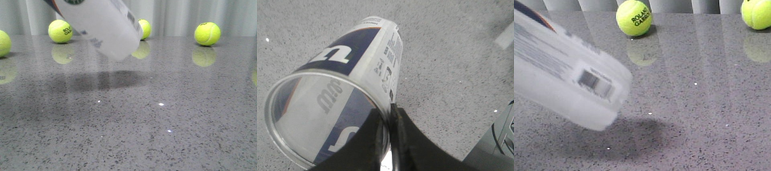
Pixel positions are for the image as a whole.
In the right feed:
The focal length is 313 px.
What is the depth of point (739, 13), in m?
0.65
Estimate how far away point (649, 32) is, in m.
0.63
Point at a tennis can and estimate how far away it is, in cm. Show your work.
Location: (552, 74)
Opposite edges: (525, 96), (564, 29)
Size in pixels = sqrt((564 - 525)**2 + (96 - 29)**2) = 78 px
Real size ~ 6.9 cm
Distance = focal length * real size / size in pixels = 313 * 6.9 / 78 = 27.7 cm
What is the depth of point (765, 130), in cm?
35.0
